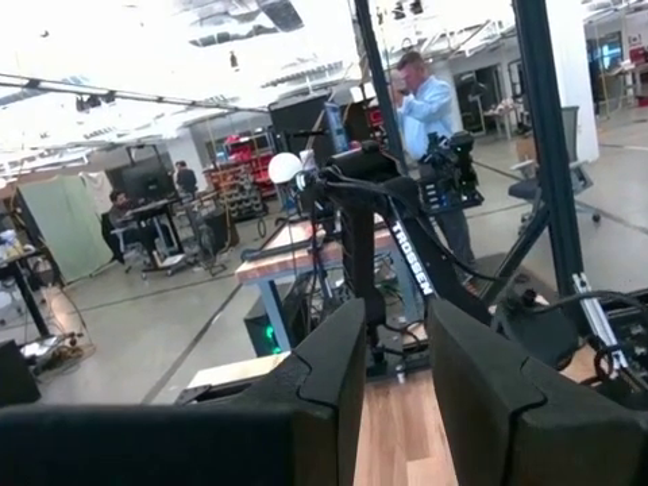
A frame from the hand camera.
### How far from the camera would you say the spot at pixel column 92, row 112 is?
The estimated depth of the spot at pixel column 92, row 112 from the camera is 521.4 centimetres.

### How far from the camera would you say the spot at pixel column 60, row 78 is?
The estimated depth of the spot at pixel column 60, row 78 from the camera is 499.9 centimetres.

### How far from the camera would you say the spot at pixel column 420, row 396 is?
The estimated depth of the spot at pixel column 420, row 396 from the camera is 69.1 centimetres.

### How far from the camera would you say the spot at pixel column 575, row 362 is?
The estimated depth of the spot at pixel column 575, row 362 from the camera is 65.7 centimetres.

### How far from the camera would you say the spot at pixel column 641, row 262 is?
The estimated depth of the spot at pixel column 641, row 262 from the camera is 269.2 centimetres.

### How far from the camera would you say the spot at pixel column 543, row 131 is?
The estimated depth of the spot at pixel column 543, row 131 from the camera is 65.0 centimetres.

